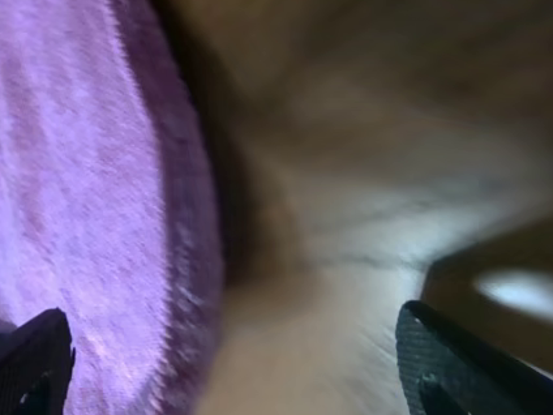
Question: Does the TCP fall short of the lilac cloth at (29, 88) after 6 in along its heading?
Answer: No.

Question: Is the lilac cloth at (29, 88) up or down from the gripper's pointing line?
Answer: Up.

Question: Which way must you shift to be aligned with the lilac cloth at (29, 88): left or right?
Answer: left

